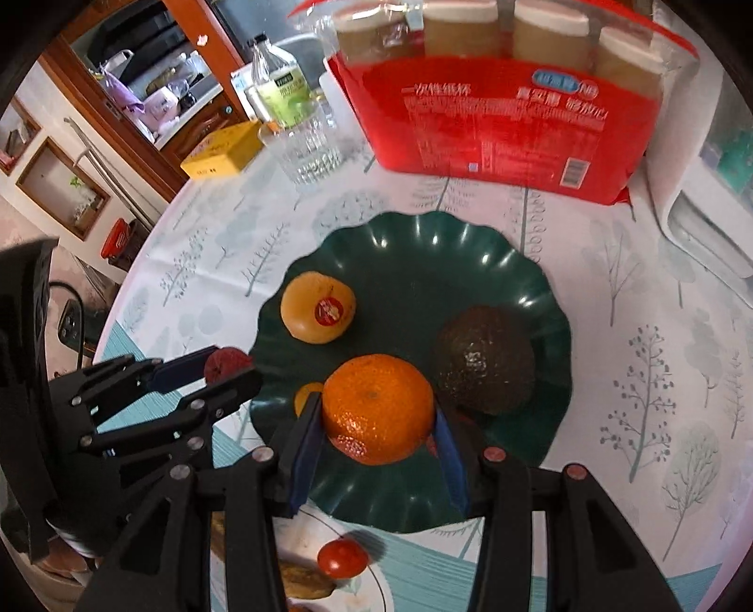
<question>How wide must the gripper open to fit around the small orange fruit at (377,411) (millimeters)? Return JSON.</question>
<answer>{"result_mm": 42}</answer>
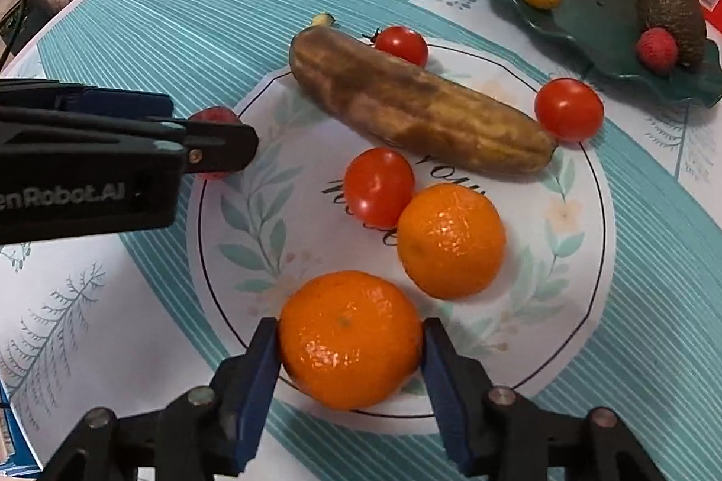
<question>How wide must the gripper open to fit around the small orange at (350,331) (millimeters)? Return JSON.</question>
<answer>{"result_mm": 45}</answer>
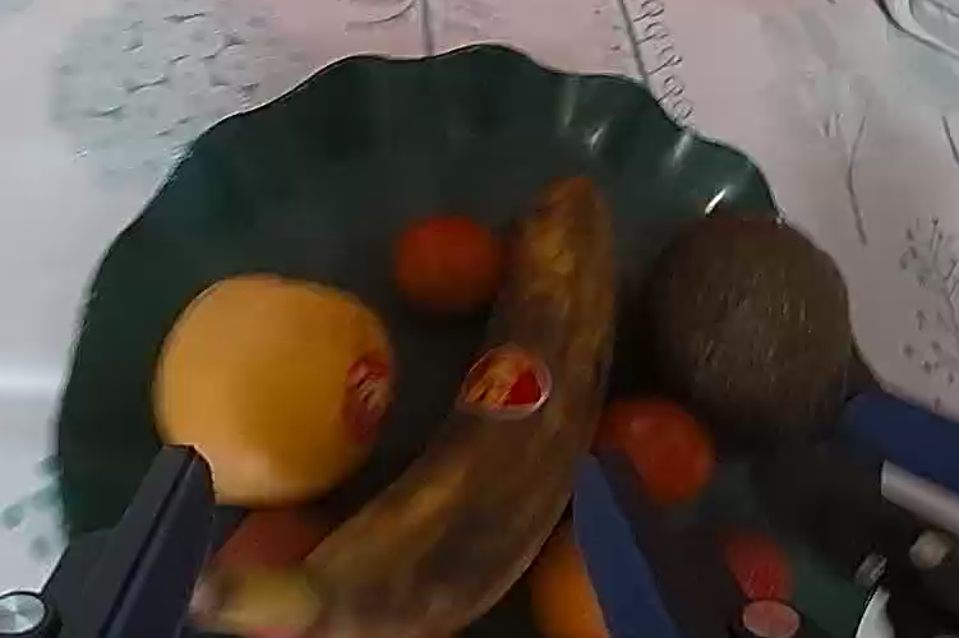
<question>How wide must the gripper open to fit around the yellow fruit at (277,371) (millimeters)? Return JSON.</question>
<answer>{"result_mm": 50}</answer>
